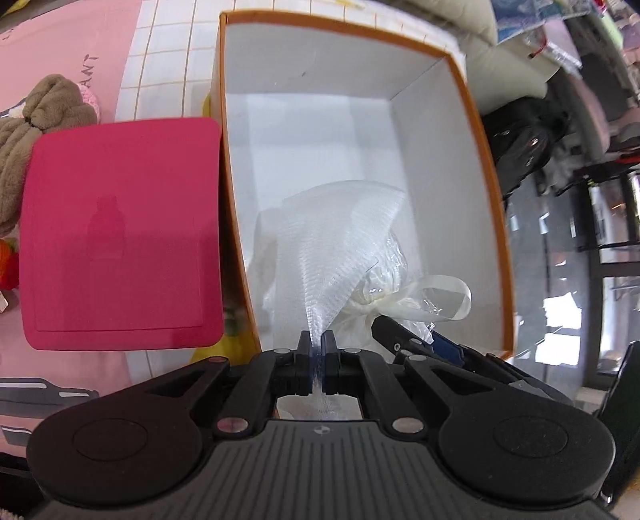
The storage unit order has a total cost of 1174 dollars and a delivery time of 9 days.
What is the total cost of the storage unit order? The total cost of the storage unit order is 1174 dollars.
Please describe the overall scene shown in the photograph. A black two-fingered gripper reaches over an open box with a white interior that contains translucent white material. Various items, including a flat rectangular object and a fuzzy one, lie to the left on patterned surfaces. The background on the right shows a room with a shiny floor, a black bag and other furnishings.
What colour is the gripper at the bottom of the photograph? Black
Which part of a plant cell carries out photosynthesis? The chloroplast
Which is closer to where the photo was taken from, point column 304, row 122 or the red lid at column 119, row 232? red lid at column 119, row 232
Depth of the orange-rimmed box at column 472, row 120 from the viewer? Answer in mm. Number only. 239
Could you check if point column 284, row 23 is closer to the camera than 110 mm? True or false? False
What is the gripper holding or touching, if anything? Translucent white, mesh-like material
